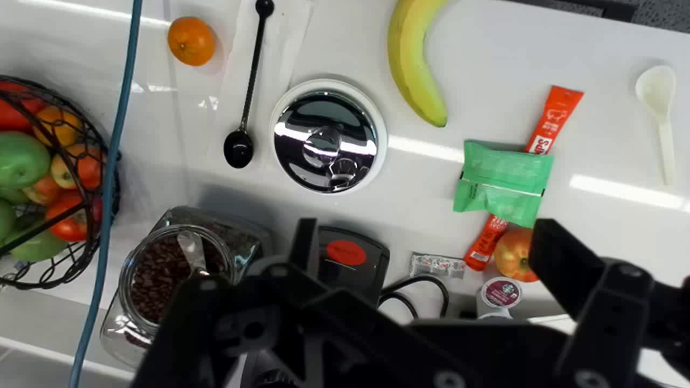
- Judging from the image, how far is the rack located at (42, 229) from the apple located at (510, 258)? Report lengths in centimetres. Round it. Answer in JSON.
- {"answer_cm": 53}
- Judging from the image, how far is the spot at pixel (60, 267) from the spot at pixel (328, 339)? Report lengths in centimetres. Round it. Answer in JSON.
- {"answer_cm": 71}
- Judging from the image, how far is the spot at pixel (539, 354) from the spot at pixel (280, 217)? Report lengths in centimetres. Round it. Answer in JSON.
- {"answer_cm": 50}
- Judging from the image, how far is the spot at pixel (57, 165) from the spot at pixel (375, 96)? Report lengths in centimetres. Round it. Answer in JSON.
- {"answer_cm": 42}
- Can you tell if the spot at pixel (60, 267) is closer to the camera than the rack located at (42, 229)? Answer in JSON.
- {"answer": false}
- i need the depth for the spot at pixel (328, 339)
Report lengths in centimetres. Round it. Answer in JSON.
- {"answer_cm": 9}
